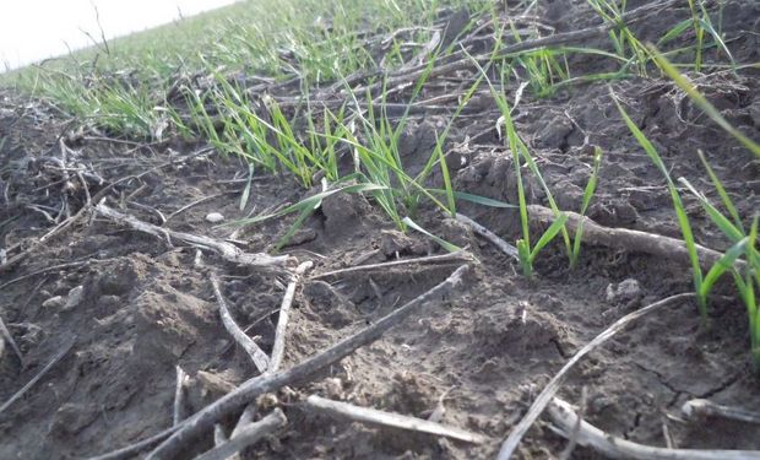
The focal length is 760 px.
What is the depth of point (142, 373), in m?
0.417
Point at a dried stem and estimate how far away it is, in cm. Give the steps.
Location: (391, 420)
Endpoints: (307, 401), (486, 439)
Span in the image = sqrt((486 - 307)^2 + (439 - 401)^2) = 183 px
True span ≈ 8.2 cm
Distance from the camera = focal length * true span / span in the image = 760 * 8.2 / 183 = 34.1 cm
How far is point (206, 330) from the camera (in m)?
0.442
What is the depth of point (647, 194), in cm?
44.9
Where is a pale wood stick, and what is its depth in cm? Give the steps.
Location: (631, 239)
Endpoints: (528, 212), (742, 266)
Span in the image = sqrt((742 - 528)^2 + (266 - 212)^2) = 221 px
True span ≈ 11.6 cm
Distance from the camera = focal length * true span / span in the image = 760 * 11.6 / 221 = 39.9 cm
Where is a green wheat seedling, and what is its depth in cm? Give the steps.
Location: (676, 204)
Endpoints: (609, 91), (705, 324)
Span in the image = sqrt((705 - 609)^2 + (324 - 91)^2) = 252 px
True span ≈ 11.1 cm
Distance from the camera = focal length * true span / span in the image = 760 * 11.1 / 252 = 33.5 cm
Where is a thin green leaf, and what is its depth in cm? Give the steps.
Location: (549, 234)
Endpoints: (531, 263), (565, 214)
Span in the image = sqrt((565 - 531)^2 + (263 - 214)^2) = 60 px
True span ≈ 3.1 cm
Distance from the camera = focal length * true span / span in the image = 760 * 3.1 / 60 = 39.3 cm
